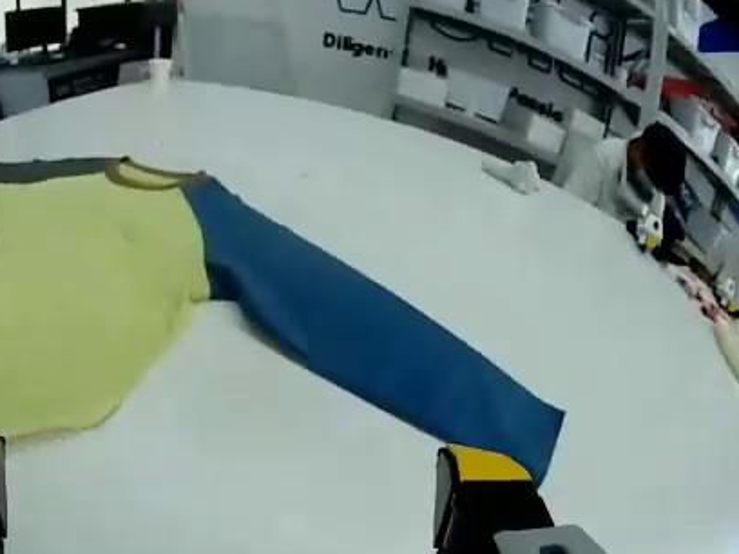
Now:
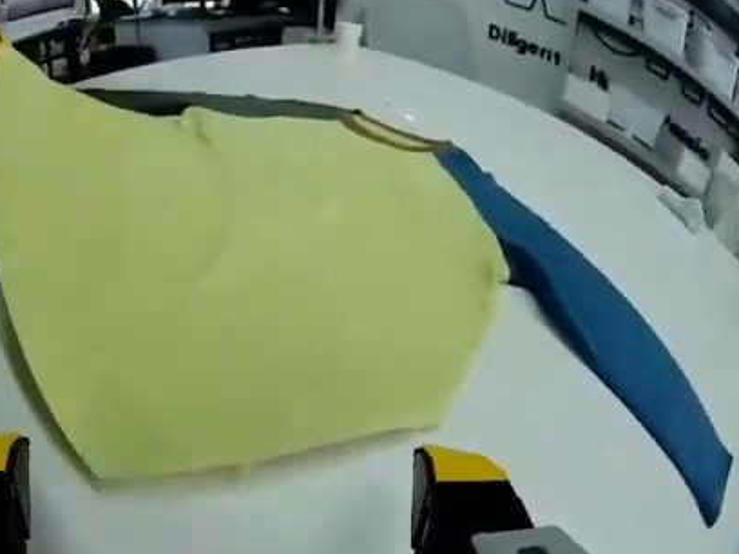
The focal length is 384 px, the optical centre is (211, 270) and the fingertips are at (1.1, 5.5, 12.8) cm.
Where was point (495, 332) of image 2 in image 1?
[179, 346]
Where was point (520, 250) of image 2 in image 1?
[223, 269]
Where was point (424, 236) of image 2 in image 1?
[131, 272]
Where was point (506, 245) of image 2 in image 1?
[210, 266]
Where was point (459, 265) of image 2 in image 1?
[157, 293]
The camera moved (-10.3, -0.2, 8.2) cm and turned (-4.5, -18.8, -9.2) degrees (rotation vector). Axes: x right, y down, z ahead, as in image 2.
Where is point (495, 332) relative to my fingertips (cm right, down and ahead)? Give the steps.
Match in image 1: (179, 346)
Lens distortion: too large to triangulate
Estimated depth ≈ 17.0 cm
Right of the camera ≈ 15.9 cm
Down from the camera ≈ 3.4 cm
From the fingertips = (right, down, depth) − fingertips = (15.9, 3.4, 17.0) − (1.1, 5.5, 12.8) = (14.8, -2.1, 4.2) cm
Between the fingers? no
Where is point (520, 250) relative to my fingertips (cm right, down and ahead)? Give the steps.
Match in image 1: (223, 269)
Lens distortion: too large to triangulate
Estimated depth ≈ 20.1 cm
Right of the camera ≈ 21.3 cm
Down from the camera ≈ -1.4 cm
From the fingertips = (right, down, depth) − fingertips = (21.3, -1.4, 20.1) − (1.1, 5.5, 12.8) = (20.2, -6.9, 7.3) cm
Between the fingers? no
